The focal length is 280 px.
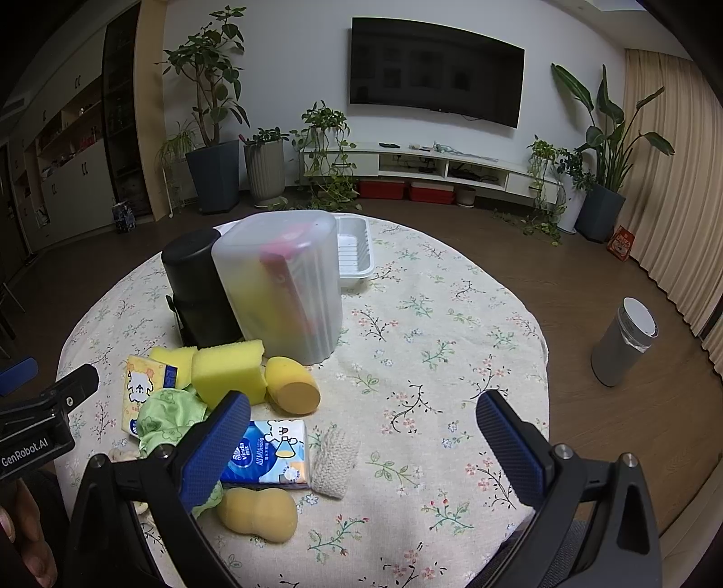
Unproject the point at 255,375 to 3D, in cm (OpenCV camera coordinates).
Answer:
(-8.2, 4.7, 19.9)

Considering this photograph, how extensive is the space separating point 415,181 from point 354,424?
2030 millimetres

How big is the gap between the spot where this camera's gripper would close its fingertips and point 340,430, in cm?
8.5

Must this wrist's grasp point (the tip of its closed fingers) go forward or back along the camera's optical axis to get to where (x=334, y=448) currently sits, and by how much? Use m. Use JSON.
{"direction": "forward", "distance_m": 0.053}

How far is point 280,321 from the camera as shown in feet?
0.772

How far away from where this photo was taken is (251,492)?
14.4 centimetres

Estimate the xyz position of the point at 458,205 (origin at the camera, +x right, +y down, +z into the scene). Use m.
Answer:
(0.764, -0.863, 1.983)

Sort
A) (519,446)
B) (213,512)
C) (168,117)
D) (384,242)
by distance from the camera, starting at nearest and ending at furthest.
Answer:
(519,446), (213,512), (384,242), (168,117)

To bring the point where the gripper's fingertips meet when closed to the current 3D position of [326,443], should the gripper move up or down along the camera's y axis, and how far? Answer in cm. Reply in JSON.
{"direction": "down", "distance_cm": 5.8}

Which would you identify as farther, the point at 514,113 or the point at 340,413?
the point at 514,113

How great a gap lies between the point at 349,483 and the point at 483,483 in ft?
0.355

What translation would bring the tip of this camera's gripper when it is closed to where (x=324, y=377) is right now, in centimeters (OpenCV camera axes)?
(-3.7, 2.4, 12.9)

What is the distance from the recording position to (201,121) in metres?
1.416

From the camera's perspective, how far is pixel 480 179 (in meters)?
1.814

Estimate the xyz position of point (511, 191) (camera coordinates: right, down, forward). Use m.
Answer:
(1.135, -0.931, 1.737)

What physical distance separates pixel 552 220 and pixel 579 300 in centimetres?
110.1

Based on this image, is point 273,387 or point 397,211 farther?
point 397,211

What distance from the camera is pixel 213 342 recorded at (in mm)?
272

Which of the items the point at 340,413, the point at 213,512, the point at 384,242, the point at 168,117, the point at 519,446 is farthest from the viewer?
the point at 168,117

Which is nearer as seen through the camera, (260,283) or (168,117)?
(260,283)

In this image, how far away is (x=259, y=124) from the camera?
1647 millimetres

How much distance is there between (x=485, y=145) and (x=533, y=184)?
1.642 feet

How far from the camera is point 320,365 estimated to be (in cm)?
27.0

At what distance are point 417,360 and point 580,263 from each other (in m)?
1.954

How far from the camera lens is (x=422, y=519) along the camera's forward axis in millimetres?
160

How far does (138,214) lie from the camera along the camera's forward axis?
1810 millimetres

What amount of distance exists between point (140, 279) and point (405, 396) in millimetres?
478
